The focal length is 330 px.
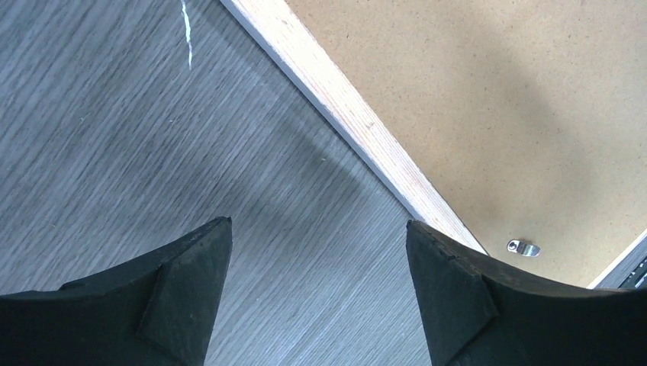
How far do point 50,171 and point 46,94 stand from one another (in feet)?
0.100

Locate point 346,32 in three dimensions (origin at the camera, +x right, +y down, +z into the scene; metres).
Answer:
(0.010, -0.064, 0.138)

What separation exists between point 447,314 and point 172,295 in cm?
8.1

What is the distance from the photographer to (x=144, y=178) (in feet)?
0.468

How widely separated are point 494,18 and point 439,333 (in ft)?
0.463

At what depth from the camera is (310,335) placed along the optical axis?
0.198 meters

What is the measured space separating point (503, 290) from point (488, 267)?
1.9cm

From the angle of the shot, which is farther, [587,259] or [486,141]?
[587,259]

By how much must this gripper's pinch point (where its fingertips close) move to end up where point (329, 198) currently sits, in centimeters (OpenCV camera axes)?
(0.6, -1.1, 2.4)

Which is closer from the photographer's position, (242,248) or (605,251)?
(242,248)

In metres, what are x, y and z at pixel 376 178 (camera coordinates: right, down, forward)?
(0.029, -0.003, 0.178)

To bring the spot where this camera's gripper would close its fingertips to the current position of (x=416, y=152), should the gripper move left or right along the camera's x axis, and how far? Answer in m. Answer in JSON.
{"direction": "right", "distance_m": 0.048}

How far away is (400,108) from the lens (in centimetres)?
15.2

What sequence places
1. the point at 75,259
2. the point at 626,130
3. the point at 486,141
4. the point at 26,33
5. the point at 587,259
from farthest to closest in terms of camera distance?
the point at 587,259 > the point at 626,130 > the point at 486,141 > the point at 75,259 > the point at 26,33

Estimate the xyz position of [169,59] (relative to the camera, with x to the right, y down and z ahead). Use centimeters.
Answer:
(-6.2, -5.0, 13.2)

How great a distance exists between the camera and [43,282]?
5.64 inches

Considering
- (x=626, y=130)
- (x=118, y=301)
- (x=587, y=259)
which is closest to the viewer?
(x=118, y=301)

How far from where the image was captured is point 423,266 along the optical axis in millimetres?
123

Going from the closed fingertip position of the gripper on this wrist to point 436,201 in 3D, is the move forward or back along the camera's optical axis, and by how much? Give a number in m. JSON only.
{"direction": "forward", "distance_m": 0.021}

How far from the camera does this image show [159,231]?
15.2 centimetres

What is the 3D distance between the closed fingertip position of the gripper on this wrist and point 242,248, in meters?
0.045

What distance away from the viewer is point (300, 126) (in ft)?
0.513

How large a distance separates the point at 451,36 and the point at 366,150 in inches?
2.57

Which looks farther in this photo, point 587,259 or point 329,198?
point 587,259

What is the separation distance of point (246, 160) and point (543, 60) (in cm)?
15.7

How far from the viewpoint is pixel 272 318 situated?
186 millimetres

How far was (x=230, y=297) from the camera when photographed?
0.174 metres
